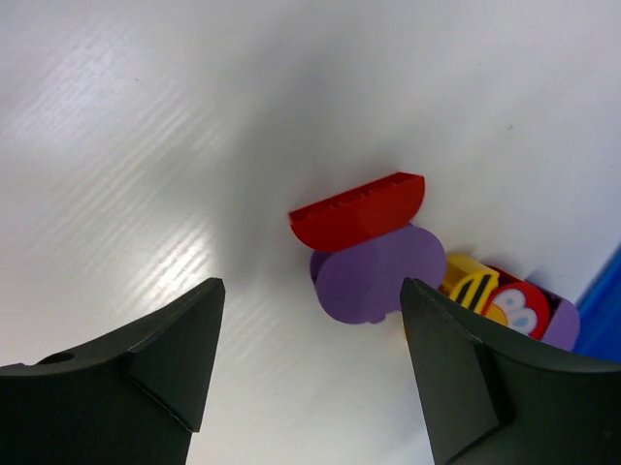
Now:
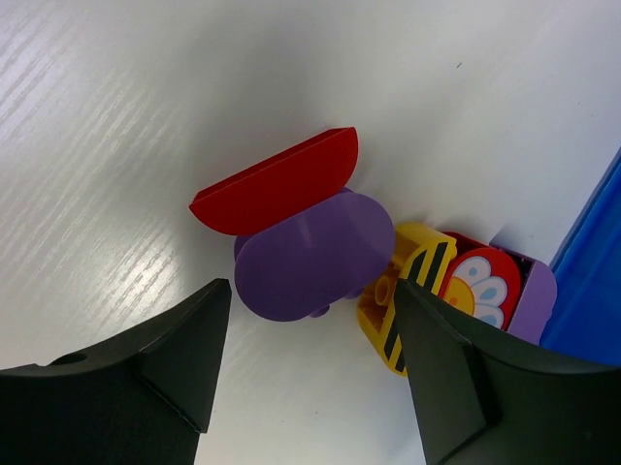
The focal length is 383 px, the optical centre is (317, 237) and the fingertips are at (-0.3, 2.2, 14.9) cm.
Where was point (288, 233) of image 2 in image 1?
[363, 254]
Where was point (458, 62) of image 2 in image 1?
[509, 124]
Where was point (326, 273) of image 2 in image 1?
[389, 289]
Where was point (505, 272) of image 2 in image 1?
[536, 305]
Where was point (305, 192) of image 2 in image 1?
[379, 223]
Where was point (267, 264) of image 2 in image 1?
[344, 277]
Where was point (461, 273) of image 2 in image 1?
[499, 302]
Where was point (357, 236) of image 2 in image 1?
[417, 262]
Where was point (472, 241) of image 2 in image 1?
[510, 276]
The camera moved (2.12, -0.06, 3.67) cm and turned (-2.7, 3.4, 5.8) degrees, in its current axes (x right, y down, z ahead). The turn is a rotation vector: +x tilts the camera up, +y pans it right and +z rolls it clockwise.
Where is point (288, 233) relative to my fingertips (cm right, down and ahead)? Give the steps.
Same point in image 1: (363, 254)
Lens distortion: small
Without the rotation = (363, 254) rotated by (2.7, -3.4, -5.8) degrees = (341, 232)
Parallax in x = 341 − 288 = 53 px
Pixels from centre = 341 − 317 = 24 px
Depth = (focal length × move right − pixels from centre × move ahead) / parallax = (383 × 2.12 − 24 × 3.67) / 53 = (811.96 − 88.08) / 53 = 723.88 / 53 = 13.7 cm
Right of the camera = (x − centre x) × depth / focal length = (288 − 317) × 13.7 / 383 = -1.0 cm
Down from the camera = (y − centre y) × depth / focal length = (233 − 237) × 13.7 / 383 = -0.1 cm
From the fingertips = (right, down, depth) − fingertips = (-1.0, -0.1, 13.7) − (-0.3, 2.2, 14.9) = (-0.7, -2.3, -1.2) cm
If I closed now, would that point be between the fingertips? no
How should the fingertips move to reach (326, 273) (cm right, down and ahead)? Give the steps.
Same point in image 1: (389, 289)
Lens distortion: small
Without the rotation = (389, 289) rotated by (2.7, -3.4, -5.8) degrees = (369, 264)
Parallax in x = 369 − 326 = 43 px
Pixels from centre = 369 − 317 = 52 px
Depth = (focal length × move right − pixels from centre × move ahead) / parallax = (383 × 2.12 − 52 × 3.67) / 43 = (811.96 − 190.84) / 43 = 621.12 / 43 = 14.4 cm
Right of the camera = (x − centre x) × depth / focal length = (326 − 317) × 14.4 / 383 = 0.3 cm
Down from the camera = (y − centre y) × depth / focal length = (273 − 237) × 14.4 / 383 = 1.4 cm
From the fingertips = (right, down, depth) − fingertips = (0.3, 1.4, 14.4) − (-0.3, 2.2, 14.9) = (0.6, -0.8, -0.5) cm
If I closed now, would that point be between the fingertips? yes
